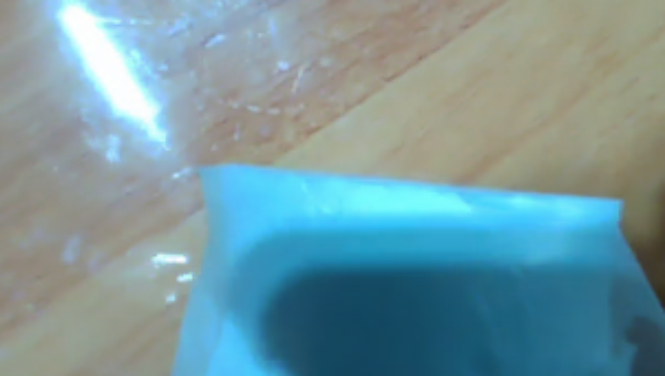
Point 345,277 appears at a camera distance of 25.6 centimeters.
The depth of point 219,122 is 26.7 centimeters.
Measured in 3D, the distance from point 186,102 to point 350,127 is 4.4 centimeters.
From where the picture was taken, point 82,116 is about 26.2 centimeters away.
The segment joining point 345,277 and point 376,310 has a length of 1.1 centimeters.
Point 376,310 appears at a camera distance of 25.5 centimeters.
